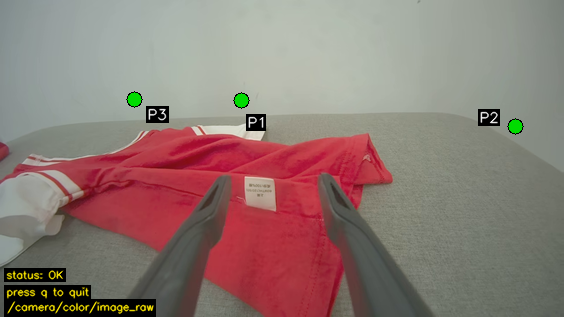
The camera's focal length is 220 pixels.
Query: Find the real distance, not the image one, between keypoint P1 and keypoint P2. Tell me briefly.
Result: About 798 mm, straight-line.
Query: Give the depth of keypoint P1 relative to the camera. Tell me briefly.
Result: 628 mm.
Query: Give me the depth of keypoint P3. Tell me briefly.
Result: Estimated at 649 mm.
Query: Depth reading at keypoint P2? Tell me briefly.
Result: It's about 592 mm away.
